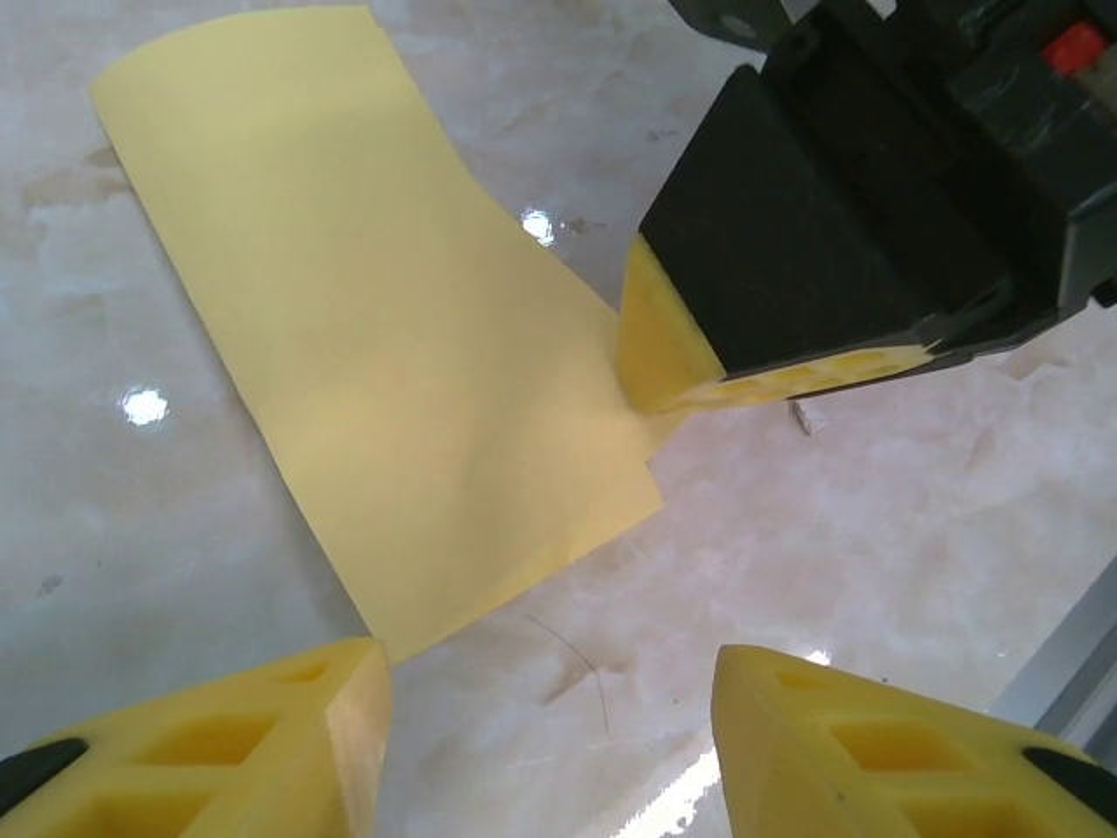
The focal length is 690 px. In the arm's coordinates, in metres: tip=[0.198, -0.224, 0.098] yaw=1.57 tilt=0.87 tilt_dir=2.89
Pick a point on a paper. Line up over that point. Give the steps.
Paper: pixel (416, 357)
Going straight down, the gripper lands at: (451, 683)
Offset right in the image ≈ -0.015 m
Offset up in the image ≈ 0.088 m
Image right, in the arm's axes = (cos(yaw), sin(yaw)) = (cos(1.57), sin(1.57)) = (0.001, 1.000)
Image up, in the arm's axes = (-sin(yaw), cos(yaw)) = (-1.000, 0.001)
Move = offset right × image right + offset up × image up = -0.015 × (0.001, 1.000) + 0.088 × (-1.000, 0.001) = (-0.088, -0.015) m
Goal = tip + move = (0.198, -0.224) + (-0.088, -0.015) = (0.110, -0.239) m
Length of the move = √((-0.088)² + (-0.015)²) = 0.089 m
Lined up before the move (within 0.02 m)? 0.089 ≥ 0.02, so no
